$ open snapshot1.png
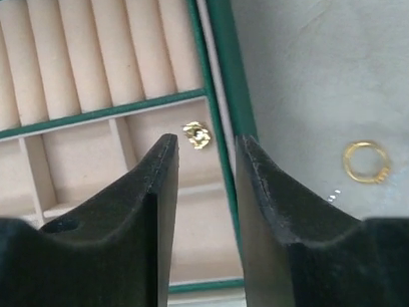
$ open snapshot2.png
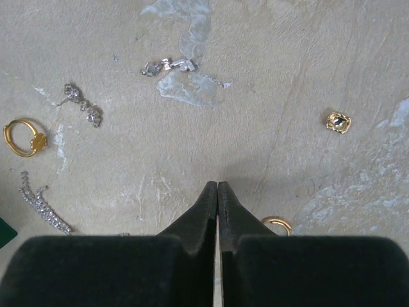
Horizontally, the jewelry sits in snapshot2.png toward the left.
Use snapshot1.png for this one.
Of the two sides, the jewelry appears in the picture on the right.
